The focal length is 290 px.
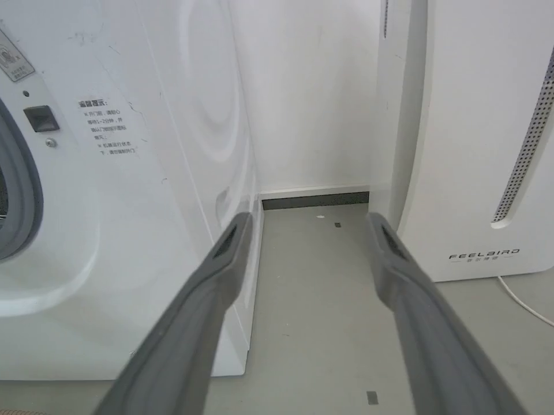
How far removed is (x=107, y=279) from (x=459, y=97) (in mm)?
503

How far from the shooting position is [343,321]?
58.0 centimetres

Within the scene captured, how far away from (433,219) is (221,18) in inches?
21.41

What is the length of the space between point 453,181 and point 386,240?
0.42 m

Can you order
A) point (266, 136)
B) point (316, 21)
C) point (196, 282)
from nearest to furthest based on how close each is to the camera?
point (196, 282)
point (316, 21)
point (266, 136)

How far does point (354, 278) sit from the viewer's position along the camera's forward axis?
2.175ft

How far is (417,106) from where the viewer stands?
0.41 meters

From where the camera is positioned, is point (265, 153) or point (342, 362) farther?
point (265, 153)

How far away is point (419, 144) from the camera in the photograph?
0.41m

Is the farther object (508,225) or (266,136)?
(266,136)

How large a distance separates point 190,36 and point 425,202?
42.2cm

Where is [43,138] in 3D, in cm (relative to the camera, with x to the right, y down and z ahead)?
(-21.4, -6.4, 27.3)

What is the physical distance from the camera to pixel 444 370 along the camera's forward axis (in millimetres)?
58

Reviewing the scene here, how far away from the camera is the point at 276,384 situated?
50.5 centimetres

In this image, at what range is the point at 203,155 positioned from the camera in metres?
0.38

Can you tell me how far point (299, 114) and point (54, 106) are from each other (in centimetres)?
58.0

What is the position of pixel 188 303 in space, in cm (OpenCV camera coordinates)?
(-2.2, 2.4, 7.4)

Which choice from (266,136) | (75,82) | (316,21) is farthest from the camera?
(266,136)

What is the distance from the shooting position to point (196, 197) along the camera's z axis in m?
0.34

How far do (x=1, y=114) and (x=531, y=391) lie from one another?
785 mm

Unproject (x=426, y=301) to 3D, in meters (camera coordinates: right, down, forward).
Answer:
(0.040, 0.025, 0.072)

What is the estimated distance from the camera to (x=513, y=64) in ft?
1.07

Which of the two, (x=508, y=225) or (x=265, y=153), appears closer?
(x=508, y=225)
